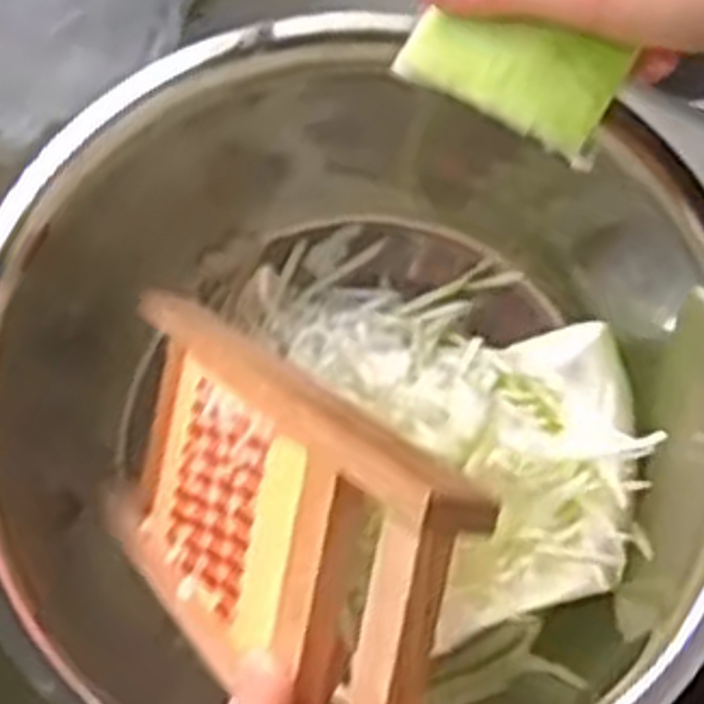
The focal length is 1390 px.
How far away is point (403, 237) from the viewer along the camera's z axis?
2.064 ft

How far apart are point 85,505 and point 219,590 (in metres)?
0.159

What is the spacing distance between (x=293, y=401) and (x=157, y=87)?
0.185 metres

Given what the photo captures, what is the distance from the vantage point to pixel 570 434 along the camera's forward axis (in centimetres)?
55.0

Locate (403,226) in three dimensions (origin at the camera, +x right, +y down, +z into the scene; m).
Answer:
(0.024, -0.057, 0.628)

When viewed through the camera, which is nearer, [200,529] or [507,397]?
[200,529]

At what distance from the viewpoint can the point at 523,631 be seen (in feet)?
1.889

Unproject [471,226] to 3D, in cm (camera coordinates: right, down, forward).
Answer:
(5.4, -5.7, 62.5)

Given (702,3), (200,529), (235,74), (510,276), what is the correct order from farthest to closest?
(510,276)
(235,74)
(200,529)
(702,3)

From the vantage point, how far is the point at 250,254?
0.628 meters

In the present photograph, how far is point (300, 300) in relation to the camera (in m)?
0.619

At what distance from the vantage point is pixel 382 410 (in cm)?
53.8

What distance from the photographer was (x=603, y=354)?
0.572 m

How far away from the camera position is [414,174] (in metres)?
0.622

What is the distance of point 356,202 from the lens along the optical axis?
2.056 ft

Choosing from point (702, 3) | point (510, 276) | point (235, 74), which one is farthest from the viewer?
point (510, 276)

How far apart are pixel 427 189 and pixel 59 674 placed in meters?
0.269

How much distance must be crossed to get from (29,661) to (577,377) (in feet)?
0.783

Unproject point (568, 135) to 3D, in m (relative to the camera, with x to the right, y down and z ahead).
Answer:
(0.068, -0.068, 0.435)

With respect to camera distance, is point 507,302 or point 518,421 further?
point 507,302

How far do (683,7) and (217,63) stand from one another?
20.0 cm

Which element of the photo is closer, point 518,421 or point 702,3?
point 702,3

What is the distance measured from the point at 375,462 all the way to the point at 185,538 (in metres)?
0.146
